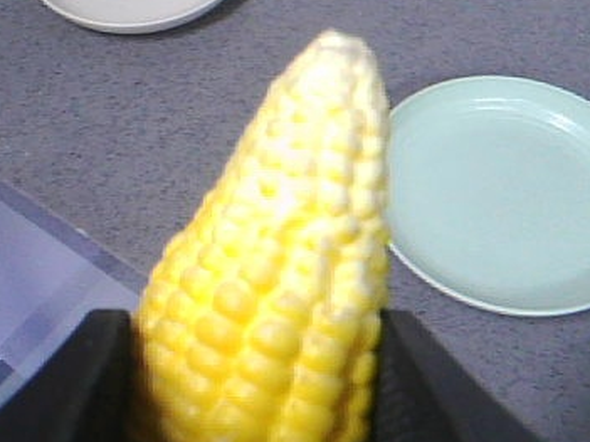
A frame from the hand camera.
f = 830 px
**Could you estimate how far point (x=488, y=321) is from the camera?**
Roughly 53.7 cm

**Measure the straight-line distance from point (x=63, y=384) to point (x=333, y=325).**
Roughly 3.5 cm

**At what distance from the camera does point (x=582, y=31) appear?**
Roughly 68.4 cm

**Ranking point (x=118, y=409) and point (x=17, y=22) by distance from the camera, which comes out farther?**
Point (x=17, y=22)

